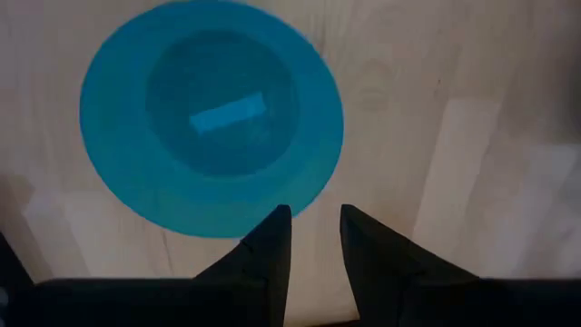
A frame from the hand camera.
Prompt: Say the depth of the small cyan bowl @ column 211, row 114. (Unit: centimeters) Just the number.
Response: 17.5

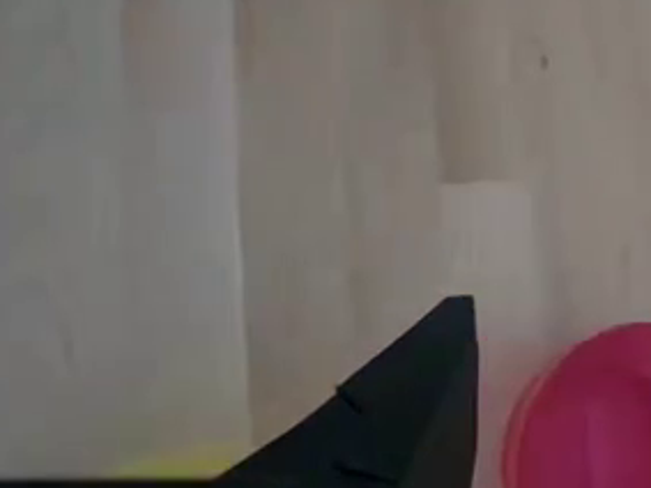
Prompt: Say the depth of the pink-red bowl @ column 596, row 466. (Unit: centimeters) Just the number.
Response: 32.9

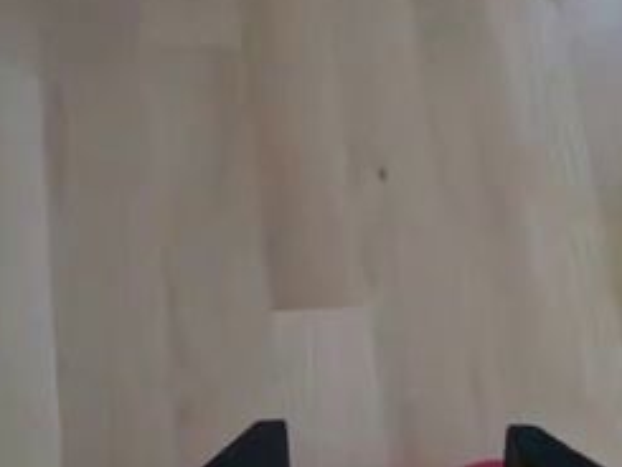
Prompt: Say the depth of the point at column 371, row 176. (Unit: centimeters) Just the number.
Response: 37.8

